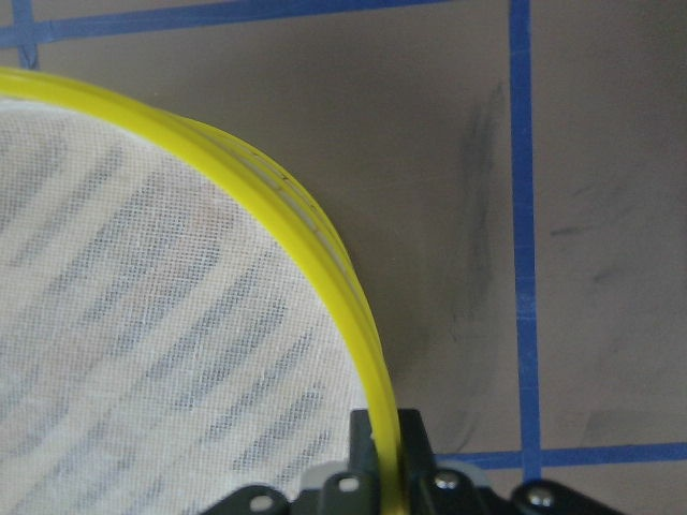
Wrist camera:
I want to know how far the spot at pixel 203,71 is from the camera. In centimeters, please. 24.2 centimeters.
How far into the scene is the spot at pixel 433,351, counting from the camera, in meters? 0.255 meters.
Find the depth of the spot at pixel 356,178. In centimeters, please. 24.5 centimeters.
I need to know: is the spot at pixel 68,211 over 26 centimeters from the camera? No.
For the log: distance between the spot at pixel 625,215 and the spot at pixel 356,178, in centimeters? 13.2 centimeters.
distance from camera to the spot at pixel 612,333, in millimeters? 249 millimeters.
